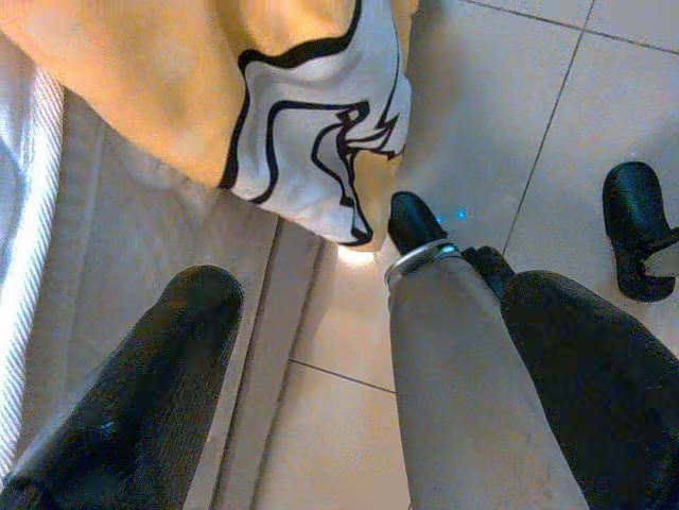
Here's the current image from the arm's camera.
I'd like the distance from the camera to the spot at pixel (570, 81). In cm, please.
Roughly 57 cm.

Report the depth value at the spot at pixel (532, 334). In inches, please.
The camera is 4 in from the spot at pixel (532, 334).

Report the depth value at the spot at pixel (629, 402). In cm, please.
7 cm from the camera.

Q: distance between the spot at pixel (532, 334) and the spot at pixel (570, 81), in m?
Around 0.59 m.

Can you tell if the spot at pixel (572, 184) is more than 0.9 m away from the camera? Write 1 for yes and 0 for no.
0

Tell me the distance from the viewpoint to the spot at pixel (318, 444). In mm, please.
705 mm.

